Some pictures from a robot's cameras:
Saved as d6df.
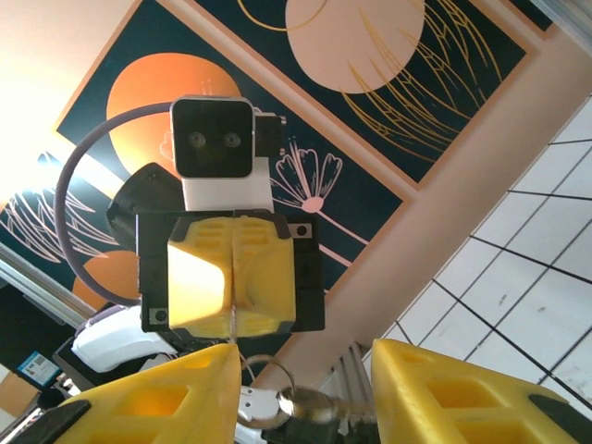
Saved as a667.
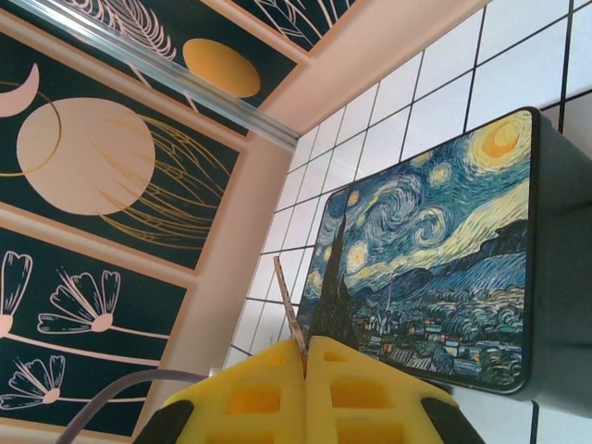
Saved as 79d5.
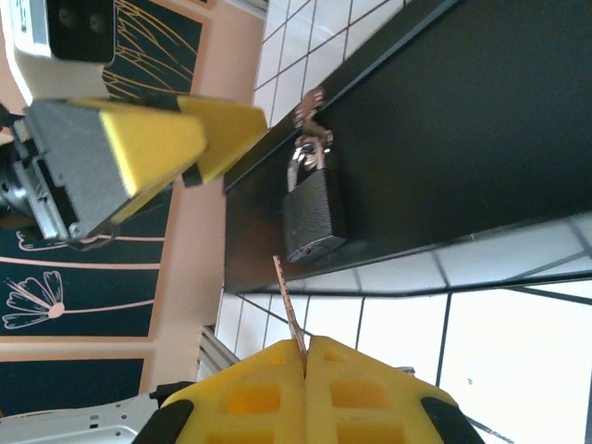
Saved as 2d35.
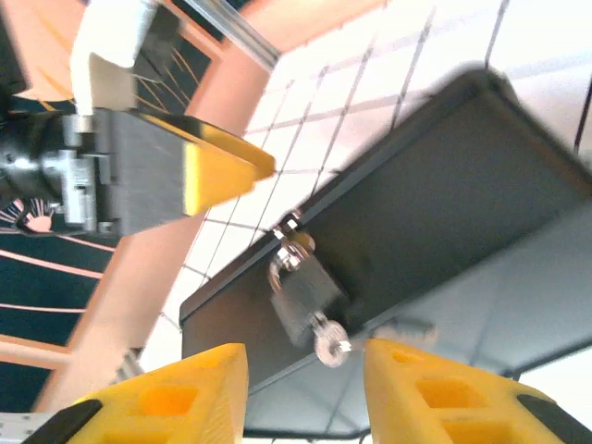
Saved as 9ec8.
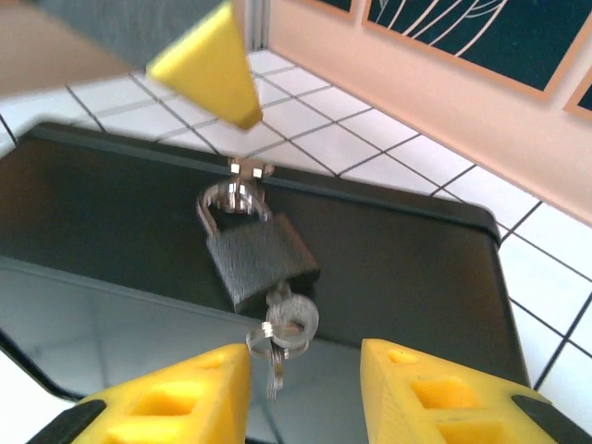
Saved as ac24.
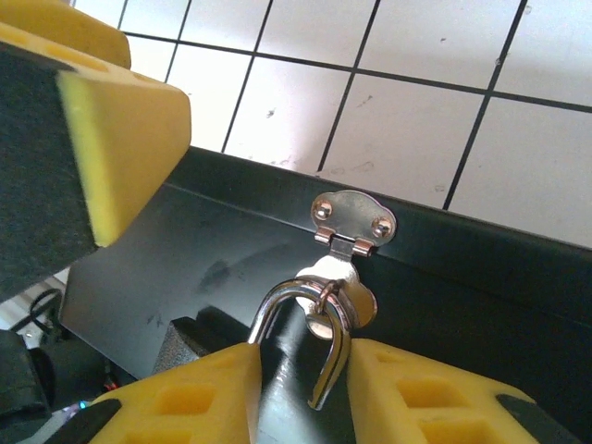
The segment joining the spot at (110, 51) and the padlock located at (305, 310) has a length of 12.6 cm.
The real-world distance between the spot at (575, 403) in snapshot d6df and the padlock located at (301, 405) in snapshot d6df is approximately 26.5 cm.
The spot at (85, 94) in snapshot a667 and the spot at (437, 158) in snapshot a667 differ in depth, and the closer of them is the spot at (437, 158) in snapshot a667.
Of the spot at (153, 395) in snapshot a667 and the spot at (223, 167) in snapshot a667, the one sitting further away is the spot at (223, 167) in snapshot a667.
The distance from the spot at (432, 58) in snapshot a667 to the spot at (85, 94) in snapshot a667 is 68.4 cm.
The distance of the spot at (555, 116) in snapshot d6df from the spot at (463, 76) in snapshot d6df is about 18.9 cm.
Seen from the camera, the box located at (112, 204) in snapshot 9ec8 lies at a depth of 15.1 cm.
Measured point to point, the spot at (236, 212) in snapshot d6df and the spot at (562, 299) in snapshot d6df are 38.9 cm apart.
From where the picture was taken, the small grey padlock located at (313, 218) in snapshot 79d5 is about 13.9 cm away.
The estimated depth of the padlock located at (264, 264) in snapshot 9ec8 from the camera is 12.4 cm.
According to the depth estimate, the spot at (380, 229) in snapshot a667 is 31.8 cm from the camera.
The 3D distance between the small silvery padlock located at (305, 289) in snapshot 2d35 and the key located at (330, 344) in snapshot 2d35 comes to 2.8 cm.
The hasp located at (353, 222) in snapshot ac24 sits 9.5 cm from the camera.
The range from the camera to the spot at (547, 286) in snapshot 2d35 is 15.0 cm.
